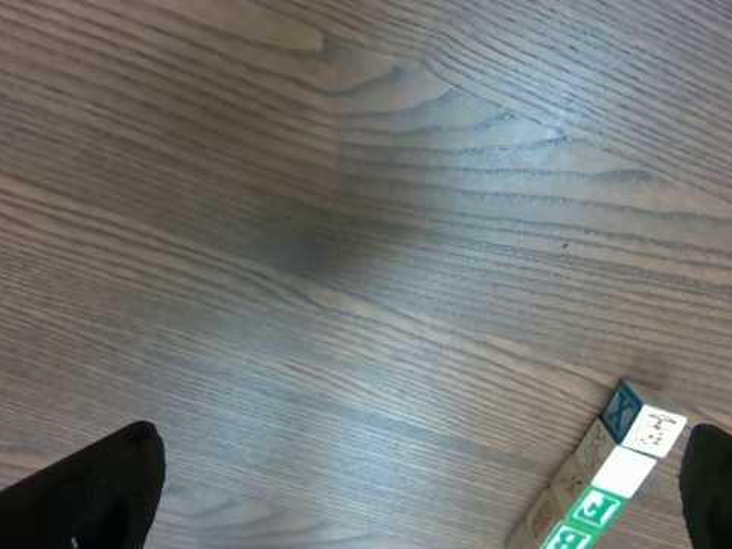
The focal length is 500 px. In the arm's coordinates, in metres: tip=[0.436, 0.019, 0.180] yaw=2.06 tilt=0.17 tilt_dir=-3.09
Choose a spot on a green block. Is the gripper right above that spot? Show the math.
Green block: pixel (598, 508)
Where the gripper would land: (389, 238)
Offset right in the picture ~ 0.126 m
Offset up in the picture ~ -0.163 m
Picture right, in the arm's axes = (cos(yaw), sin(yaw)) = (cos(2.06), sin(2.06)) = (-0.470, 0.883)
Picture up, in the arm's axes = (-sin(yaw), cos(yaw)) = (-0.883, -0.470)
Move = offset right * picture right + offset up * picture up = 0.126 * (-0.470, 0.883) + (-0.163) * (-0.883, -0.470) = (0.085, 0.188) m
New position = tip + move = (0.436, 0.019) + (0.085, 0.188) = (0.521, 0.207) m
Length of the move = sqrt(0.085**2 + 0.188**2) = 0.206 m
Lined up (within 0.02 m)? 0.206 >= 0.02, so no
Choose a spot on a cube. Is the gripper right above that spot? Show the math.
Cube: pixel (645, 421)
Where the gripper would land: (389, 238)
Offset right in the picture ~ 0.146 m
Offset up in the picture ~ -0.103 m
Picture right, in the arm's axes = (cos(yaw), sin(yaw)) = (cos(2.06), sin(2.06)) = (-0.470, 0.883)
Picture up, in the arm's axes = (-sin(yaw), cos(yaw)) = (-0.883, -0.470)
Move = offset right * picture right + offset up * picture up = 0.146 * (-0.470, 0.883) + (-0.103) * (-0.883, -0.470) = (0.022, 0.177) m
New position = tip + move = (0.436, 0.019) + (0.022, 0.177) = (0.458, 0.196) m
Length of the move = sqrt(0.022**2 + 0.177**2) = 0.178 m
Lined up (within 0.02 m)? 0.178 >= 0.02, so no
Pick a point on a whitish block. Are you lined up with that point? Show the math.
Whitish block: pixel (618, 467)
Where the gripper would land: (389, 238)
Offset right in the picture ~ 0.134 m
Offset up in the picture ~ -0.134 m
Picture right, in the arm's axes = (cos(yaw), sin(yaw)) = (cos(2.06), sin(2.06)) = (-0.470, 0.883)
Picture up, in the arm's axes = (-sin(yaw), cos(yaw)) = (-0.883, -0.470)
Move = offset right * picture right + offset up * picture up = 0.134 * (-0.470, 0.883) + (-0.134) * (-0.883, -0.470) = (0.055, 0.181) m
New position = tip + move = (0.436, 0.019) + (0.055, 0.181) = (0.491, 0.200) m
Length of the move = sqrt(0.055**2 + 0.181**2) = 0.189 m
Lined up (within 0.02 m)? 0.189 >= 0.02, so no
